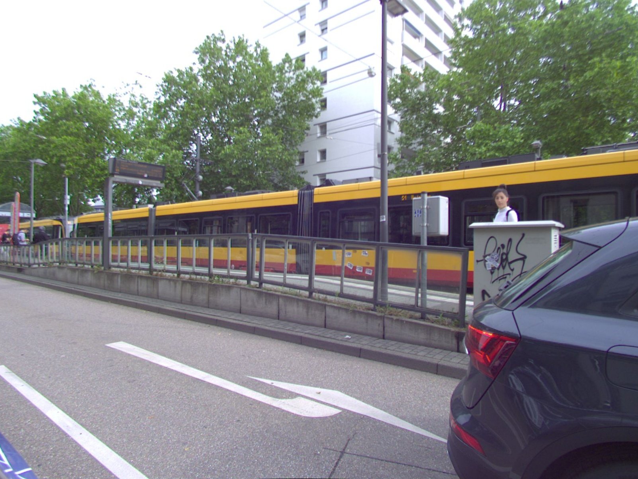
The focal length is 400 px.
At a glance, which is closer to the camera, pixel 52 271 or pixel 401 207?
pixel 401 207

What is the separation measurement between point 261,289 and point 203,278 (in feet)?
6.19

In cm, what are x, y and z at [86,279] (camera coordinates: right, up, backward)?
(-698, -117, -1175)

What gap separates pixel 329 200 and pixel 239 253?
4965 mm

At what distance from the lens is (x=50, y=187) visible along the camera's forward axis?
4357 centimetres

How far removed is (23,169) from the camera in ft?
162

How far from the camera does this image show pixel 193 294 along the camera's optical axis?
8.13 meters

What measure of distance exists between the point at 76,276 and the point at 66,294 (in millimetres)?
1154

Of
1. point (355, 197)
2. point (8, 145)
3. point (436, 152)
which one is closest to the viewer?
point (355, 197)

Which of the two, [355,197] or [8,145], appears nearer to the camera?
[355,197]

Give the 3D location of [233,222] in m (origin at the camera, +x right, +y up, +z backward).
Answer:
(-4.44, 0.85, -20.45)

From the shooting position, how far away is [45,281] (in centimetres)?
1357

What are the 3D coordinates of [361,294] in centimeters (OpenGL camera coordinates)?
(70, -89, -661)

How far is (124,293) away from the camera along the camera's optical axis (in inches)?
399

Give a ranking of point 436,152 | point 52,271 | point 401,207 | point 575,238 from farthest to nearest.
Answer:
point 436,152
point 52,271
point 401,207
point 575,238

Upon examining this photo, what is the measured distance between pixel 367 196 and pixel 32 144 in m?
43.2

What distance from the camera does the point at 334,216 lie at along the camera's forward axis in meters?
13.4

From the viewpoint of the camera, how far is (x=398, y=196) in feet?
39.0

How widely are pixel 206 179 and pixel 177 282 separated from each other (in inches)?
1272

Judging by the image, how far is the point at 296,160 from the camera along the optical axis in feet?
125

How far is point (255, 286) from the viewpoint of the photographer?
7156mm

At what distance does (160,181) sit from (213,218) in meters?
5.09

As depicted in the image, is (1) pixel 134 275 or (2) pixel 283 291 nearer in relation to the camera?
(2) pixel 283 291
